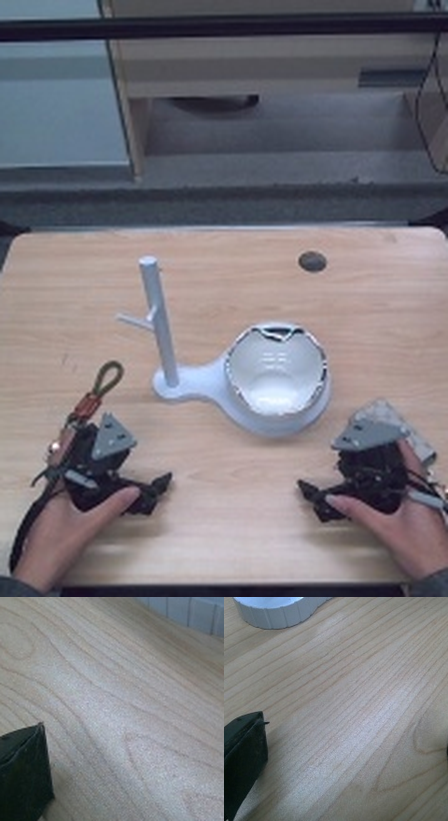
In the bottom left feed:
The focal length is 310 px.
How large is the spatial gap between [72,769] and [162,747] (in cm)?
3.0

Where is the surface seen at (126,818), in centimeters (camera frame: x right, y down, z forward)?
(0.4, 3.3, 9.1)

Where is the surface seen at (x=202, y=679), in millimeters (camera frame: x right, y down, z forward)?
(33, -11, 110)

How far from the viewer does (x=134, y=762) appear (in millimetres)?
99

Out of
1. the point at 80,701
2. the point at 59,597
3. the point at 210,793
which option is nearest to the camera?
the point at 210,793

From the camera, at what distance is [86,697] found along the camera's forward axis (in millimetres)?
115

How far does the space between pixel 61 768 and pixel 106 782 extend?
0.62 inches

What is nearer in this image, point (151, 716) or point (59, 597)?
point (151, 716)

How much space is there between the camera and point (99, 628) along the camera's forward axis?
0.130 m

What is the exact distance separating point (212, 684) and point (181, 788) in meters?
0.040

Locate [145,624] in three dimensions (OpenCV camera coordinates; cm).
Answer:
(1.4, -3.5, 12.7)

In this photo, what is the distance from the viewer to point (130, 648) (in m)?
0.122

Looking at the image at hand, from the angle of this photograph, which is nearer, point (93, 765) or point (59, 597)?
point (93, 765)

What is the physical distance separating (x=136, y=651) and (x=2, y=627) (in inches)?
2.28

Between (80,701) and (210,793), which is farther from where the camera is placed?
(80,701)

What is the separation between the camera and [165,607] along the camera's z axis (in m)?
0.124

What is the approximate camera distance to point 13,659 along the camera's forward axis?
0.423 feet

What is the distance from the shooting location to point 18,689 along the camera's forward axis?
4.78 inches

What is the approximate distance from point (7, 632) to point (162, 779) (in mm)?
89

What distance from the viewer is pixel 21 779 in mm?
72

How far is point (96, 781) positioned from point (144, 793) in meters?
0.016

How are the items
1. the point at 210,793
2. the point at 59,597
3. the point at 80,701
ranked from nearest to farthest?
the point at 210,793 < the point at 80,701 < the point at 59,597

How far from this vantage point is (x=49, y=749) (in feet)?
0.347
